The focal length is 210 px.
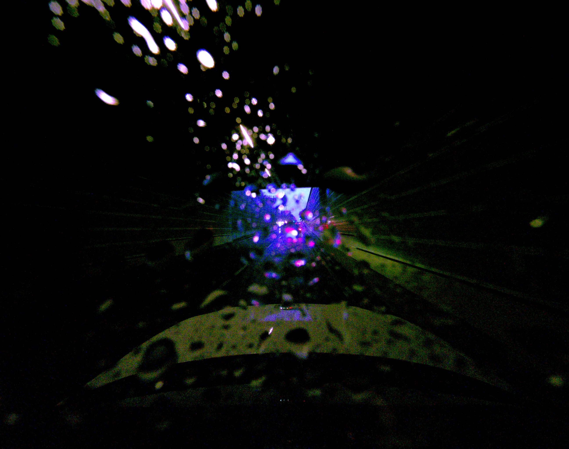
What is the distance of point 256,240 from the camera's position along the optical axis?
791 inches

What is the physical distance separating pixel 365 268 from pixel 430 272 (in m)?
3.17

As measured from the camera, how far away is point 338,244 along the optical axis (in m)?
12.4

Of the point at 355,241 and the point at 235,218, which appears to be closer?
the point at 355,241

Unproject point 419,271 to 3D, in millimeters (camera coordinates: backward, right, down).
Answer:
(-4243, 2618, 946)

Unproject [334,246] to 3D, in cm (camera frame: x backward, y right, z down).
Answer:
(-1381, 296, 151)

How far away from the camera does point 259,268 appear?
24.5ft

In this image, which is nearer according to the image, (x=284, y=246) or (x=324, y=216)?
(x=284, y=246)

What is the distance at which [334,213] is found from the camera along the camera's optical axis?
43.1 feet

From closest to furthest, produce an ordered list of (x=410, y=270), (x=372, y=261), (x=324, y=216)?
(x=410, y=270) → (x=372, y=261) → (x=324, y=216)

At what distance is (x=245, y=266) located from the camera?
7840 mm

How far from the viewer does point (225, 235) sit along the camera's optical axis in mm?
17703

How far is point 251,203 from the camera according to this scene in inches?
1159

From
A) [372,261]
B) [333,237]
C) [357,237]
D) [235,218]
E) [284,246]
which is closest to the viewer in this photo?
[372,261]

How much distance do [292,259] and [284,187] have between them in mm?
10776

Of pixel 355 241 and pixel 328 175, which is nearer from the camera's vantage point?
pixel 355 241

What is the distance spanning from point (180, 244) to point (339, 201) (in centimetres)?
872

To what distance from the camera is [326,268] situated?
7522 mm

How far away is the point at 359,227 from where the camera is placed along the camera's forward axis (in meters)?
8.23

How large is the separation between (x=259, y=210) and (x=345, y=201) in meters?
25.9

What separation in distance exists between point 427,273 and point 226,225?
53.3 feet

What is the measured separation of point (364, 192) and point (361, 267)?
2.56 meters

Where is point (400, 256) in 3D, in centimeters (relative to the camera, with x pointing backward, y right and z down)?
(-498, 263, 77)
